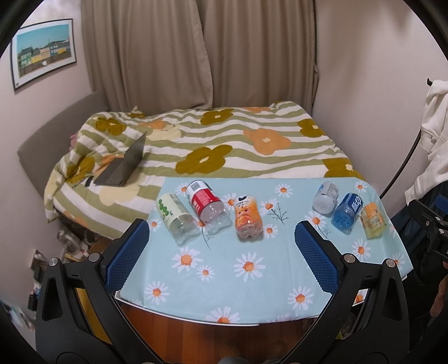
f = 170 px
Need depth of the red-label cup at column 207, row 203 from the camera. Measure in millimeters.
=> 375
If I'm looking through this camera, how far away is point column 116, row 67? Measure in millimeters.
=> 1180
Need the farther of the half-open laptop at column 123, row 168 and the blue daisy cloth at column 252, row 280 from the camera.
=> half-open laptop
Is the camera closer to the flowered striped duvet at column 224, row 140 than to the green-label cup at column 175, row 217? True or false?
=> false
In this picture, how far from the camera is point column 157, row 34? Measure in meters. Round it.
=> 1.04
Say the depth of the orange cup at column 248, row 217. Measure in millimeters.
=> 343
